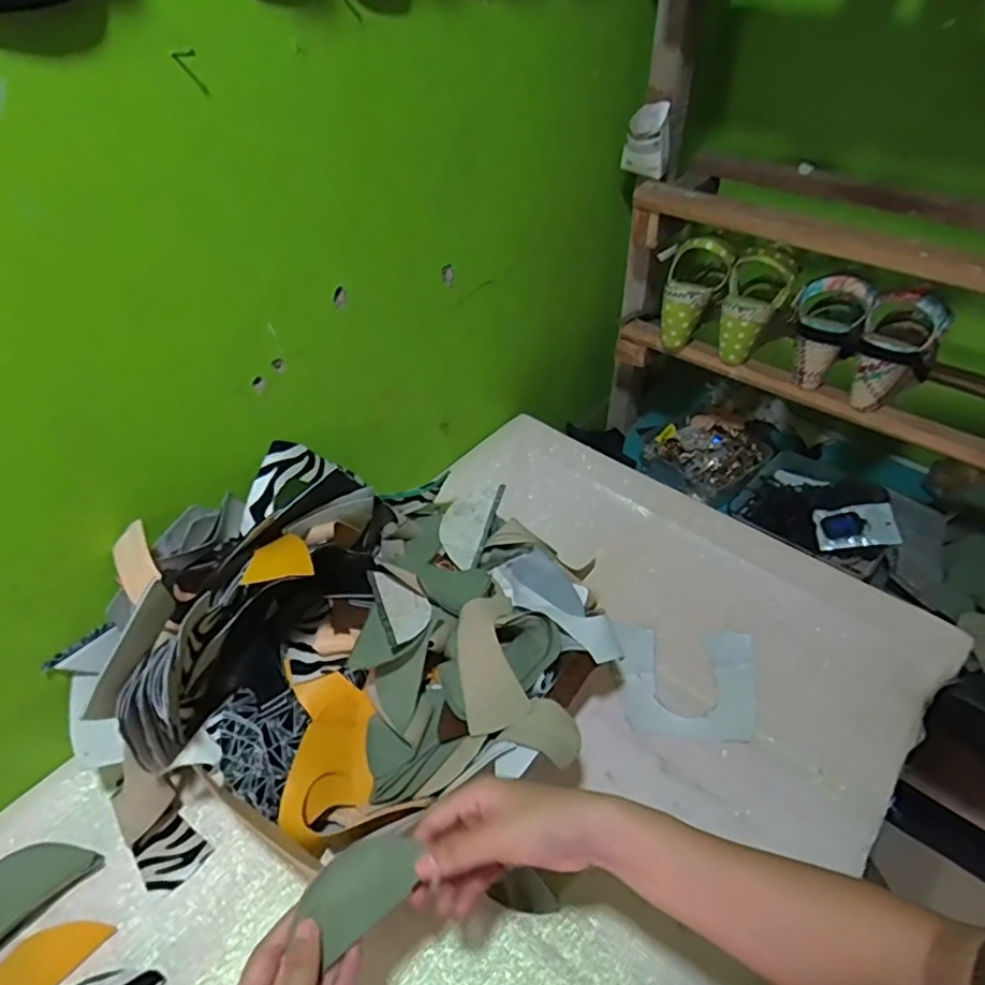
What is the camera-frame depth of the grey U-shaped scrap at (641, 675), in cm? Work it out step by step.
Edge pixels: (618, 667), (755, 667)
Real size across the view ≈ 14.3 cm
Size in pixels = 755 - 618 = 137 px
Focal length ≈ 630 px
Distance = focal length × real size / size in pixels = 630 × 14.3 / 137 = 65.8 cm
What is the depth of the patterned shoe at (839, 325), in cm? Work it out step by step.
Edge pixels: (851, 274), (801, 388)
Real size across the view ≈ 15.5 cm
Size in pixels = √((851 - 801)² + (388 - 274)²) = 124 px
Distance = focal length × real size / size in pixels = 630 × 15.5 / 124 = 78.8 cm
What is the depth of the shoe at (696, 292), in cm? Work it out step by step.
Edge pixels: (711, 234), (667, 351)
Real size across the view ≈ 17.1 cm
Size in pixels = √((711 - 667)² + (351 - 234)²) = 125 px
Distance = focal length × real size / size in pixels = 630 × 17.1 / 125 = 86.2 cm
